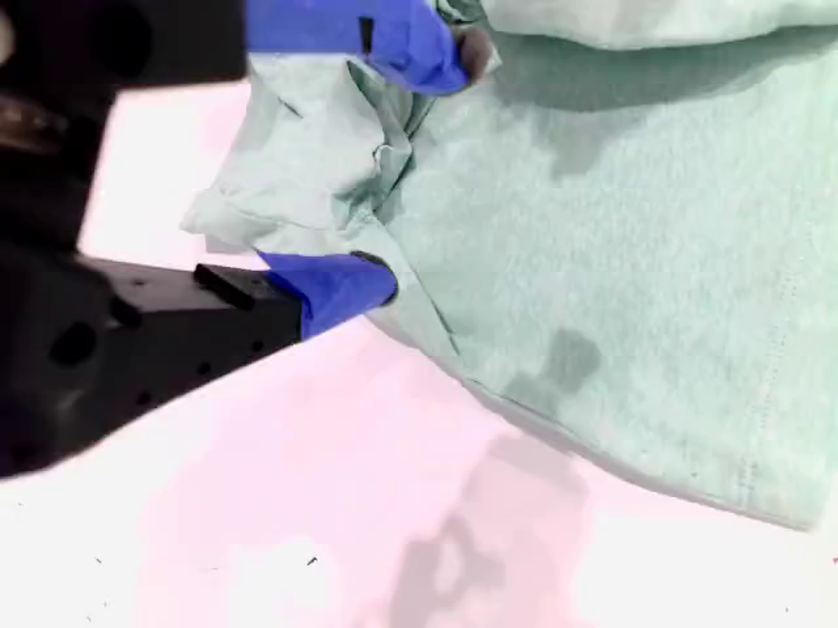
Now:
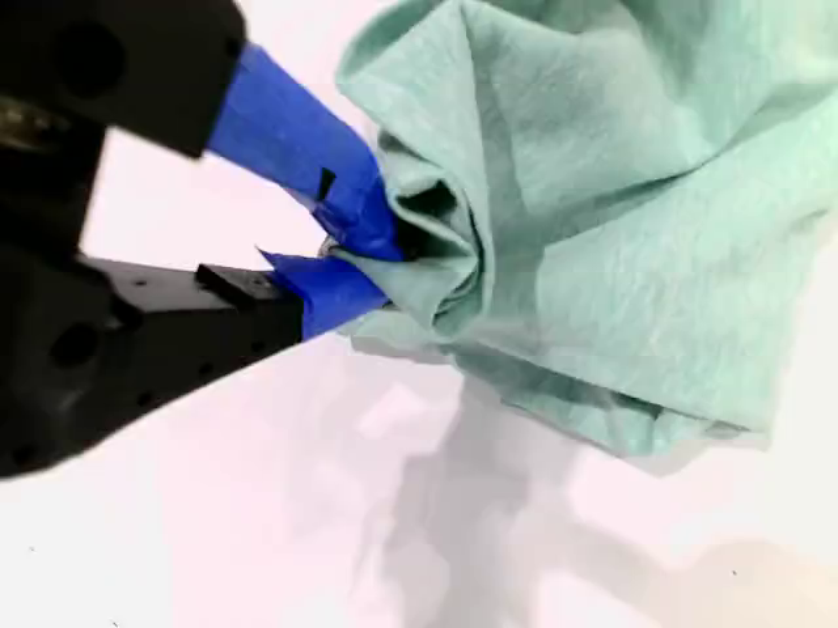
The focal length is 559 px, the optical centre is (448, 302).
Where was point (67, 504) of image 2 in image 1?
[59, 478]
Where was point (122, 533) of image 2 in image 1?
[106, 501]
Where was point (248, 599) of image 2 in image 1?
[215, 558]
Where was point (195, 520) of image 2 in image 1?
[179, 483]
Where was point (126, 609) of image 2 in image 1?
[95, 577]
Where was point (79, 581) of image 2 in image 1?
[55, 550]
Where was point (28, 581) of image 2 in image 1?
[5, 552]
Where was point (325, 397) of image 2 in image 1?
[314, 357]
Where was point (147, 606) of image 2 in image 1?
[116, 574]
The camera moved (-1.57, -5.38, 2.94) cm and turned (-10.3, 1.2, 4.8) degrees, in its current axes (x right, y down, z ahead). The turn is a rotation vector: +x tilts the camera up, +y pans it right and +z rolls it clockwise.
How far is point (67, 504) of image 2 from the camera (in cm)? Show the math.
Same point in image 1: (59, 478)
Lens distortion: too large to triangulate
Estimated depth ≈ 32.4 cm
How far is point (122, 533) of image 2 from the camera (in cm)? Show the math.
Same point in image 1: (106, 501)
Lens distortion: too large to triangulate
Estimated depth ≈ 29.5 cm
